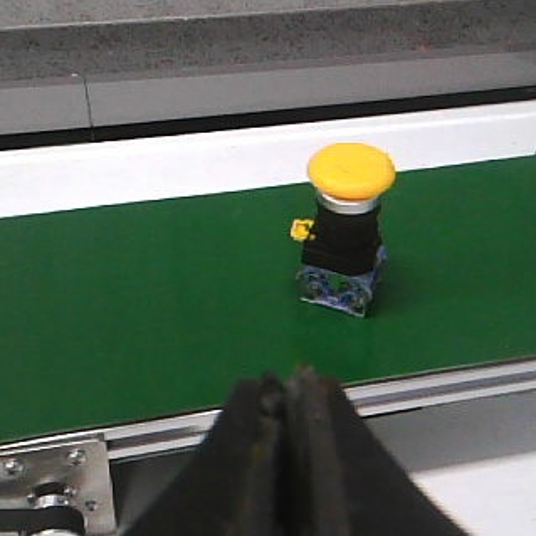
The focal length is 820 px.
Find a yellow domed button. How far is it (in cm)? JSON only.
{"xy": [352, 172], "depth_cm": 34.1}
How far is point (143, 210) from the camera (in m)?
0.443
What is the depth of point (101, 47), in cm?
57.0
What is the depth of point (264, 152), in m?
0.617
